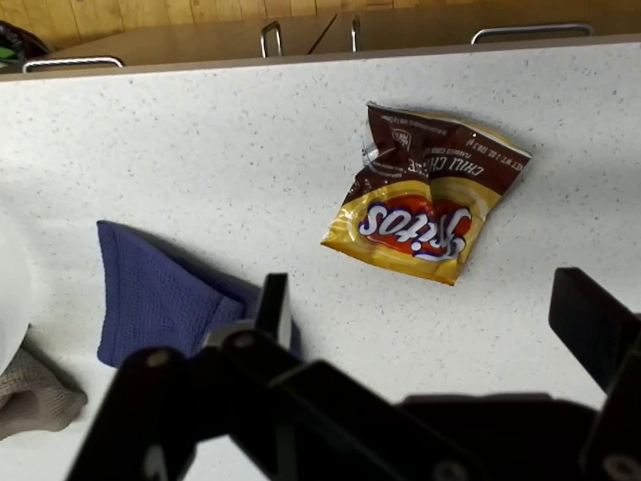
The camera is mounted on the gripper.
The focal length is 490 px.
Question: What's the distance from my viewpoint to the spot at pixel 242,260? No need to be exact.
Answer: Around 0.43 meters.

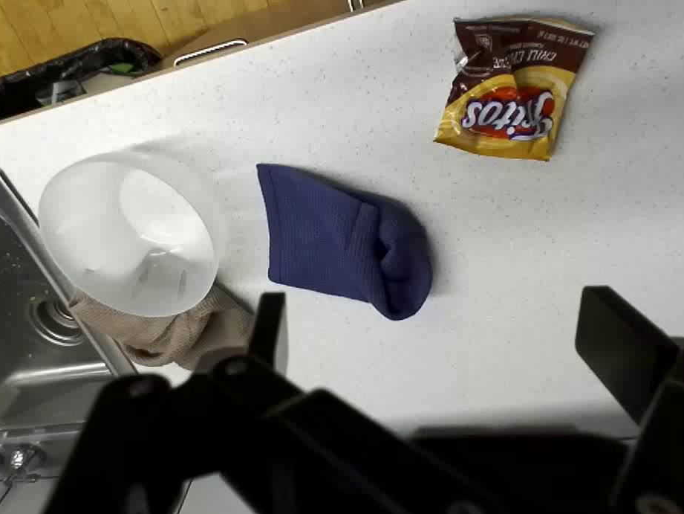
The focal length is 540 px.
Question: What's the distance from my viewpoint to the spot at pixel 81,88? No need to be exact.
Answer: Around 1.06 meters.

